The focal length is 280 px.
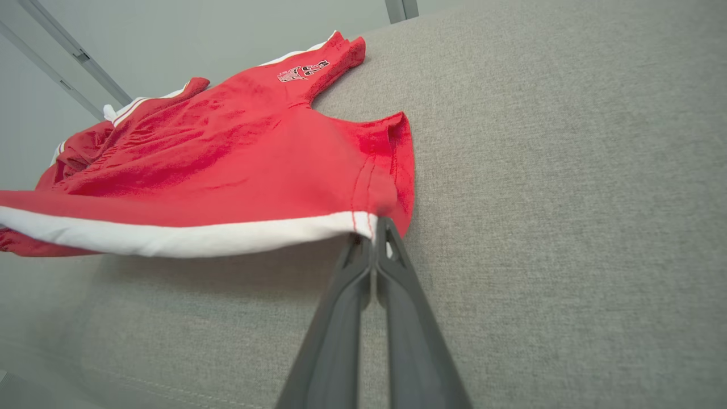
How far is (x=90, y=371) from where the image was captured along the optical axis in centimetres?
20.3

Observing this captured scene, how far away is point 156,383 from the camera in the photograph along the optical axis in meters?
0.18

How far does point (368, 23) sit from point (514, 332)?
0.71m

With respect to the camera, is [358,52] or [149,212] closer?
[149,212]

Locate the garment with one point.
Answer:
[227,147]

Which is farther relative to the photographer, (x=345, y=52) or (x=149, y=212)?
(x=345, y=52)

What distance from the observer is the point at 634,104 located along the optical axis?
156 mm

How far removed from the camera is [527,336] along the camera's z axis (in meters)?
0.12

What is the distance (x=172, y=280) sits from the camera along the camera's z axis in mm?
205

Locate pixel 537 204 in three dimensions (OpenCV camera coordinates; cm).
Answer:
(8.7, 0.1, 14.2)

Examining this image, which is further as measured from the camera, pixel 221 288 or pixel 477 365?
pixel 221 288

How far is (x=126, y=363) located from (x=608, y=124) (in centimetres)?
34.7

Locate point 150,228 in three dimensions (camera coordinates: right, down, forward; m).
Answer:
(-0.114, 0.013, 0.146)

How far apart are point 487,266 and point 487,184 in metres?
0.05

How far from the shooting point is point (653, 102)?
0.501 feet

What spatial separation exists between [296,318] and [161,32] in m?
0.95

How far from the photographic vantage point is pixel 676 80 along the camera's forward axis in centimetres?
15.6

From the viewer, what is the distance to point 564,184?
143mm
